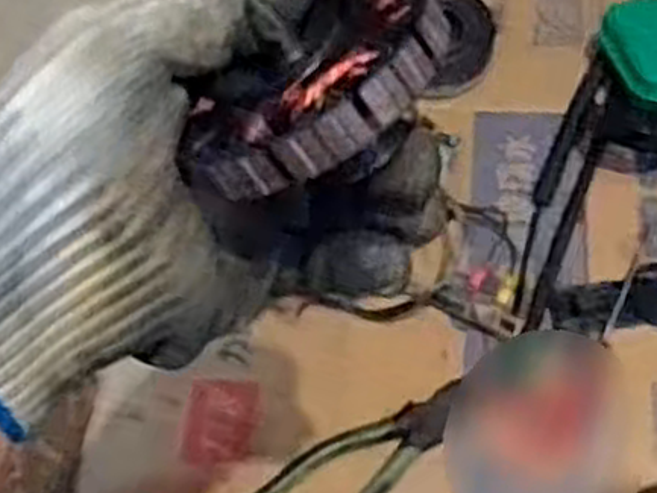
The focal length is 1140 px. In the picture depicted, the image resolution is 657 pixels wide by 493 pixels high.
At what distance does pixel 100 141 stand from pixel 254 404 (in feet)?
1.97

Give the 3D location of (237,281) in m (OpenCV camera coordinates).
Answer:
(-0.025, 0.010, 0.349)

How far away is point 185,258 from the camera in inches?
12.29

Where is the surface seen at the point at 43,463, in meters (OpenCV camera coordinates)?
(-0.197, 0.152, 0.892)

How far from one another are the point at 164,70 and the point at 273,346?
0.59m

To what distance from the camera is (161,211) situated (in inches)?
11.96

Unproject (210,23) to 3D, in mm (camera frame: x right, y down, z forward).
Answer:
(-30, -58, 304)

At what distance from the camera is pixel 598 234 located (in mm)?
896

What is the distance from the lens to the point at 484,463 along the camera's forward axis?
32.32 inches

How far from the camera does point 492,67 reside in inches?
39.45

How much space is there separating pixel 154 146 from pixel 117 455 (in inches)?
23.49

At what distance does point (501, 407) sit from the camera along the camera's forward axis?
837 millimetres

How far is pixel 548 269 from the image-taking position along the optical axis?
88.9cm

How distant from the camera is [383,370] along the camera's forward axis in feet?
2.81

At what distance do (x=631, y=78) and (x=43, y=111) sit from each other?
721 mm

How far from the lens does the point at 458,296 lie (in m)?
0.88
